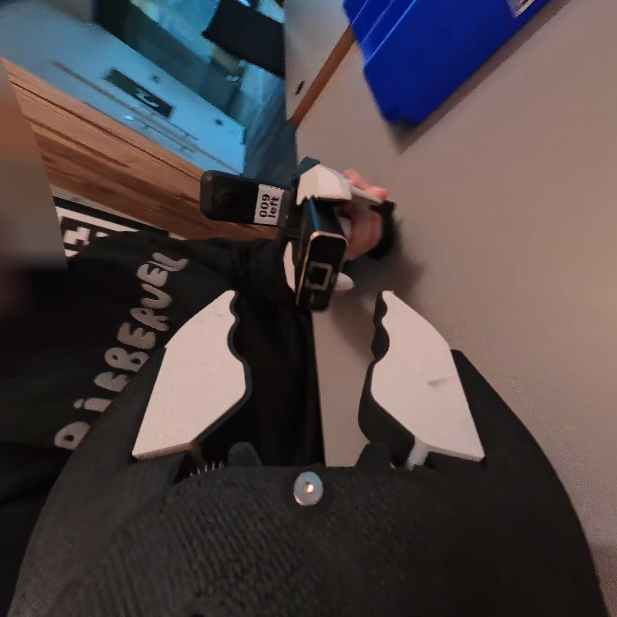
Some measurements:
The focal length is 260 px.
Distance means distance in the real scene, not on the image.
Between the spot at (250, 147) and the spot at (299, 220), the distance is 490.6 centimeters.
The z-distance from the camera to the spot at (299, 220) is 25.0 centimeters.
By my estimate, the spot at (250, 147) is 430.6 centimeters from the camera.
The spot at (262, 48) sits 98.7 centimeters from the camera.
